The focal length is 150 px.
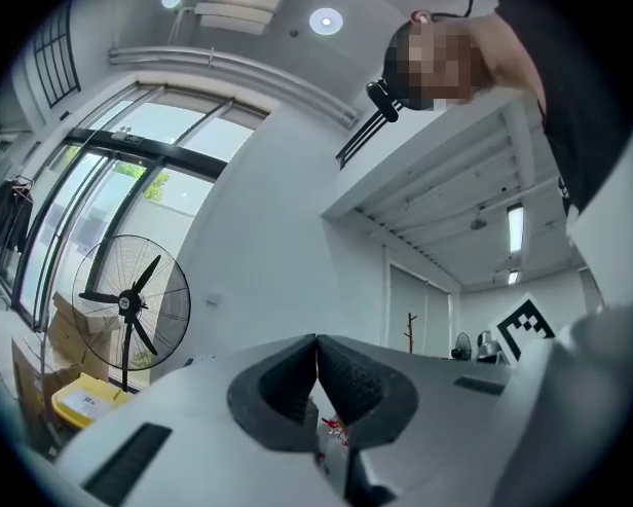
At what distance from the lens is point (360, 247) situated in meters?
2.299

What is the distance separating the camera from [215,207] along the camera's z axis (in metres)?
1.404

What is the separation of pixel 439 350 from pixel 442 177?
456.7 cm

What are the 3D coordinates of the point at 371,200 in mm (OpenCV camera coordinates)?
(791, -773, 2105)

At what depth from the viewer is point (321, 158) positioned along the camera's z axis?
2.442 m

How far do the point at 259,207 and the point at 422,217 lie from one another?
7.798 feet

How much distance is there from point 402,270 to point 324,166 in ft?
8.110

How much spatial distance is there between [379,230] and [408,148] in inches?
67.06

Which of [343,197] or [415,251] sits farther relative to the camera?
[415,251]

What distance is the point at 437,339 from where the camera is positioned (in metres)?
3.315

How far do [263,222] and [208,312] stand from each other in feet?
3.443

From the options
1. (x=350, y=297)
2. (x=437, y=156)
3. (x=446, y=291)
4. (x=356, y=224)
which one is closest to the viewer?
(x=437, y=156)

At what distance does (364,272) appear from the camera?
2.214m

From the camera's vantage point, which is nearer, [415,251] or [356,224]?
[356,224]

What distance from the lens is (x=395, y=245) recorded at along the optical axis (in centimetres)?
272.4

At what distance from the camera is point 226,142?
2.064 metres

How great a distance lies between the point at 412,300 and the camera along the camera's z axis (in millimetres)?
2938

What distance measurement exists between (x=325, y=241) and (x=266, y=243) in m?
0.757

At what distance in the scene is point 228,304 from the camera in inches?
49.32

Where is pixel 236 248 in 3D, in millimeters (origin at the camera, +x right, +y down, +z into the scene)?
(-782, -52, 1424)

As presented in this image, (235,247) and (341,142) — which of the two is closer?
(235,247)

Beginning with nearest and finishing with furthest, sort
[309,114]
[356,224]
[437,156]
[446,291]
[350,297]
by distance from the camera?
1. [437,156]
2. [350,297]
3. [356,224]
4. [309,114]
5. [446,291]

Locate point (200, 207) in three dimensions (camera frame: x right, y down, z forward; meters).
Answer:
(-1.167, -0.472, 1.324)
